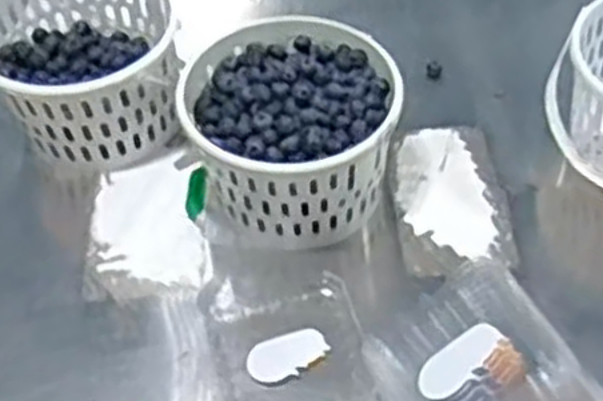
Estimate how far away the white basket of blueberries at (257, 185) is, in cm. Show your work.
Edge pixels: (289, 15), (289, 250)
True size ≈ 20.1 cm
Apparent size = 250 - 15 = 235 px
Focal length ≈ 930 px
Distance from the camera = focal length * true size / apparent size = 930 * 20.1 / 235 = 79.5 cm
